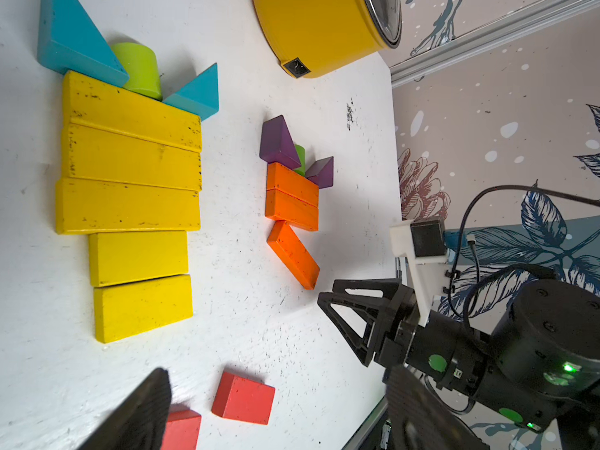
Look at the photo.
* **the green block near <136, 56> lateral displacement relative to the gripper:** Left by 10 cm
* **gripper tip distance to the purple triangle near <278, 149>:** 23 cm
* **the teal block near <72, 46> horizontal side vs hand:** Left
* **the green block near <136, 56> distance along gripper axis:** 16 cm
* **forward fingertip travel left to the teal block near <72, 46>:** 11 cm
